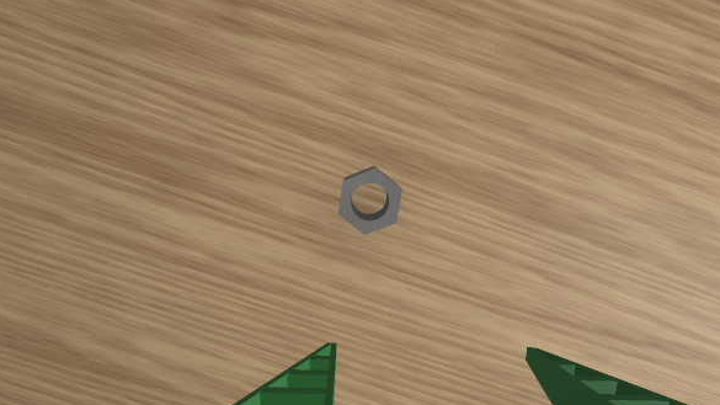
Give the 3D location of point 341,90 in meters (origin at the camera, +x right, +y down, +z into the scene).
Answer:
(-0.013, -0.075, 0.209)

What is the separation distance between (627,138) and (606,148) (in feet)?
0.047

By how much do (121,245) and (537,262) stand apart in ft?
1.006

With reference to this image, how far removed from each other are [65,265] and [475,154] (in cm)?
31.4

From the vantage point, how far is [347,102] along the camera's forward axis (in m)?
0.211

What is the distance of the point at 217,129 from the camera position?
21.4cm

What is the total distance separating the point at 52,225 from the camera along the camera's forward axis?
0.227 m

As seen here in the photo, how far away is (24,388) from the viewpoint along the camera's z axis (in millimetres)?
254

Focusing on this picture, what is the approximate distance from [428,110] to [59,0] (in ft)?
0.831

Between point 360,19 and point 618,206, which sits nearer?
point 360,19

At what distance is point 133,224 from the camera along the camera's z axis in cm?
22.7

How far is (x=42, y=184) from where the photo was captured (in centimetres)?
22.2

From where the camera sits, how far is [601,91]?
0.209 metres

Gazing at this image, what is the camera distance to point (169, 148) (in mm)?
217

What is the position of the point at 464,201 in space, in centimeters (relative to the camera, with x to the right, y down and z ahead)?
(7.3, -0.1, 22.3)
